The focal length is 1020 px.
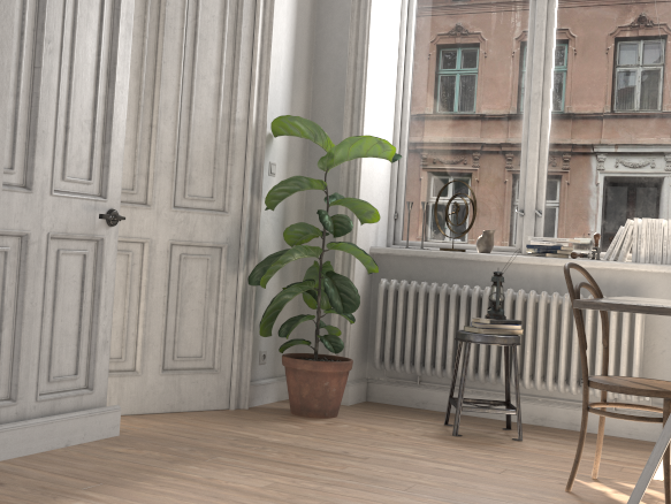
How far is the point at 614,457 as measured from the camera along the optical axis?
5.04 m

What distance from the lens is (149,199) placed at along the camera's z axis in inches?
204

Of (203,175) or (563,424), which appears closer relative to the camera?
(203,175)

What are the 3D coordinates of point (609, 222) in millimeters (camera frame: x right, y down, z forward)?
(1562, -171, 5956)

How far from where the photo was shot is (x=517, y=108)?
20.3 feet

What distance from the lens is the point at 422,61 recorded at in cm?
646

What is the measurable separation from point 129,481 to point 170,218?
1.82m

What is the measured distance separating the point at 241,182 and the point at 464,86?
1.65m

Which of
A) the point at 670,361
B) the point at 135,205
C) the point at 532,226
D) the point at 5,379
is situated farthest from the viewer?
the point at 532,226

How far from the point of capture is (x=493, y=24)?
627cm

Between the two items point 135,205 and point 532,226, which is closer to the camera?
point 135,205

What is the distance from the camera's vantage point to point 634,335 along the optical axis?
5.48 m

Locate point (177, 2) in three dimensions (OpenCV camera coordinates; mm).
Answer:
(-820, -1298, 5232)

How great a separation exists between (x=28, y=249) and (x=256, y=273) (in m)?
1.66

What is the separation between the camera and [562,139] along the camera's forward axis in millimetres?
6080

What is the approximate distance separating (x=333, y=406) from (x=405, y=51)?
2356mm

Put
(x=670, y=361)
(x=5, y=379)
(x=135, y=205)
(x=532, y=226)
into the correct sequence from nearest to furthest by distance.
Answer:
(x=5, y=379), (x=135, y=205), (x=670, y=361), (x=532, y=226)

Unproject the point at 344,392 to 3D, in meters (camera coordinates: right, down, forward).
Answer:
(0.05, 0.83, 6.05)

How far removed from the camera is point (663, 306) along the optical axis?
3.77 meters

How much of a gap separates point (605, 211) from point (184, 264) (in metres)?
2.44

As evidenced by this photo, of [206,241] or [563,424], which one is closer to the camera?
[206,241]

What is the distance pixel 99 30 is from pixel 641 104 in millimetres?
3146

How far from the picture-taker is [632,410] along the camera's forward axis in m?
5.62
